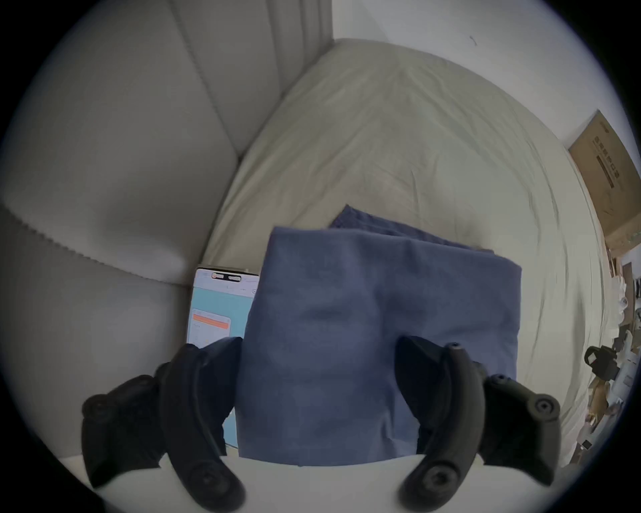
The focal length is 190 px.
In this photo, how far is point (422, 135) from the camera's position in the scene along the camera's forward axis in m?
0.201

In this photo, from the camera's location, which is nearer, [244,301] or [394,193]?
[244,301]

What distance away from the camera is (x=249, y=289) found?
0.143m

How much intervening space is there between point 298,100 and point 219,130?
6.62 inches

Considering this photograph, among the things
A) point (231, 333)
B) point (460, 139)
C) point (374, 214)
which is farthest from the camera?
point (460, 139)

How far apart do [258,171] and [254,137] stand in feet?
0.222

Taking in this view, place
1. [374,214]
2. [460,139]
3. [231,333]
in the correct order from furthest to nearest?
[460,139] → [374,214] → [231,333]

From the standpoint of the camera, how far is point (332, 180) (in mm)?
182

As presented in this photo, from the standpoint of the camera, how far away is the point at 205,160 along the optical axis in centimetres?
14.4

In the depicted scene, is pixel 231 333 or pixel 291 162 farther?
pixel 291 162

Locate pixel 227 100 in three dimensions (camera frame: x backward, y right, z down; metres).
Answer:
(-0.137, -0.097, -0.163)

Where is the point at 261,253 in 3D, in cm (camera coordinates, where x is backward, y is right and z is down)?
(-16.4, -5.3, -0.4)

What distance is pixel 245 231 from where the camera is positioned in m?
0.171

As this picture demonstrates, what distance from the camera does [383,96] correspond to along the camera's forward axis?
23.1cm

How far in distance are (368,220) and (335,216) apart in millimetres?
30

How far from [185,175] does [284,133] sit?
141mm

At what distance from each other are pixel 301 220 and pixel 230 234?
7.1 centimetres

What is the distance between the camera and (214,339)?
136 mm

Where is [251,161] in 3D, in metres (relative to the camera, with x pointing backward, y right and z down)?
(-0.199, -0.083, -0.115)

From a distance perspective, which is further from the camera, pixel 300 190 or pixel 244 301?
pixel 300 190

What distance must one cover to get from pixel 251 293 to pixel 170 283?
0.078 meters

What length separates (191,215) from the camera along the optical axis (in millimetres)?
146

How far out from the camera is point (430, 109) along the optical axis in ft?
0.729
